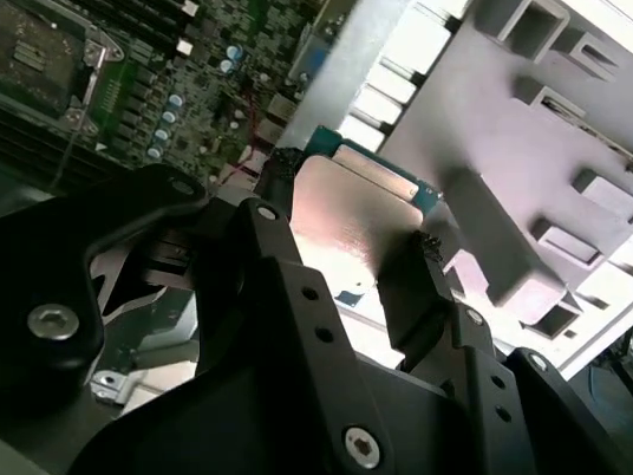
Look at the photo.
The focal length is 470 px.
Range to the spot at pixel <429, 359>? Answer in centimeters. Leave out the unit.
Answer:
11.3
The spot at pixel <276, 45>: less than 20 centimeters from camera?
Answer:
no
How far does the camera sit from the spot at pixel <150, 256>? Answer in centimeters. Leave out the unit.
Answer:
10.2
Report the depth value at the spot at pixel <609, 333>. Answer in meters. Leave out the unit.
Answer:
0.444
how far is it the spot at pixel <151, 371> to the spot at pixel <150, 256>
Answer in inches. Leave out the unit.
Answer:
6.0
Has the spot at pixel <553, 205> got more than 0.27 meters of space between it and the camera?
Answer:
yes
